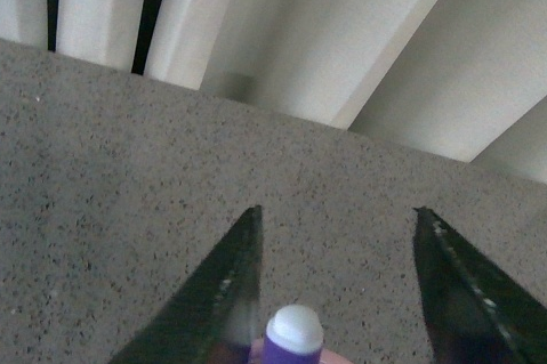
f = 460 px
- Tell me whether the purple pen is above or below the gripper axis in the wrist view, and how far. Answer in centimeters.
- To bring the jaws onto the purple pen vertically in the wrist view, the gripper should travel 3.2 cm down.
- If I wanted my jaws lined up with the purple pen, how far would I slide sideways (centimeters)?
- For the fingers to line up with the purple pen, the hand should shift 0.8 cm left.
